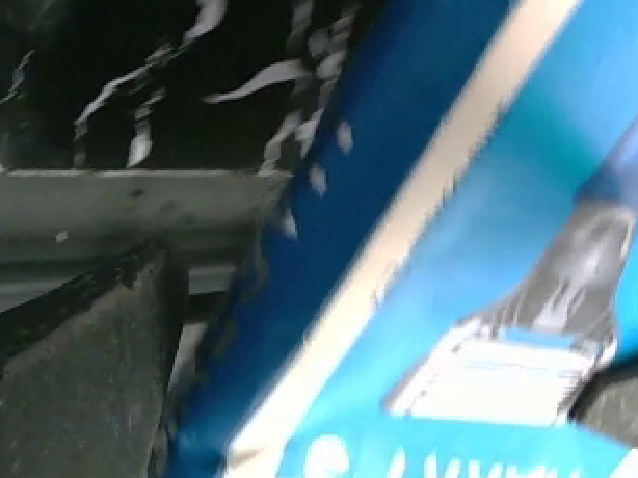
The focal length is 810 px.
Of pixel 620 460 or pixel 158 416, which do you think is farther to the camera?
pixel 620 460

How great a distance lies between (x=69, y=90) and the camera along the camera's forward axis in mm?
163

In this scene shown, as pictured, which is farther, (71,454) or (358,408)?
(358,408)

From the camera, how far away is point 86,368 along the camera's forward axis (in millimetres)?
112

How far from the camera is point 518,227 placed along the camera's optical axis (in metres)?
0.14

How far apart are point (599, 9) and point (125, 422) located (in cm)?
9.3

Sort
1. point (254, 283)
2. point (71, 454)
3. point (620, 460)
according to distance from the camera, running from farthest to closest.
point (620, 460) > point (254, 283) > point (71, 454)

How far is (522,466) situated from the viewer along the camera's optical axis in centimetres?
17.9

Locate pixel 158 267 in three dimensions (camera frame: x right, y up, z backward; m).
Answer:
(-0.025, -0.004, -0.138)

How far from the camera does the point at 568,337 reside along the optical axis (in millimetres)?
158

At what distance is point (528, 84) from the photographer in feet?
0.38

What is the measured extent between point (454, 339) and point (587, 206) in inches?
1.34

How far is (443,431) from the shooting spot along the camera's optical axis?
6.36 inches

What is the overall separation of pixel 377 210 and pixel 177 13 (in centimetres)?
6.8

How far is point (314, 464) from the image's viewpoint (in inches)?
6.04

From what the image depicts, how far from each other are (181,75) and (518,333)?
87 mm

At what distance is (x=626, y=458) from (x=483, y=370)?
0.06m

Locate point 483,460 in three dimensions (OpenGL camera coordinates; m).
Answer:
(0.035, -0.046, -0.172)

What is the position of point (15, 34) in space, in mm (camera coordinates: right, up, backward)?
(-54, 37, -151)

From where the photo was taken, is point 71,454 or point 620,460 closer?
point 71,454

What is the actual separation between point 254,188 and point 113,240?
3.8cm

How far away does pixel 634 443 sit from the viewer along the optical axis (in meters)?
0.17

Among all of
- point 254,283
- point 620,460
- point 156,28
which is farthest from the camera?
point 620,460
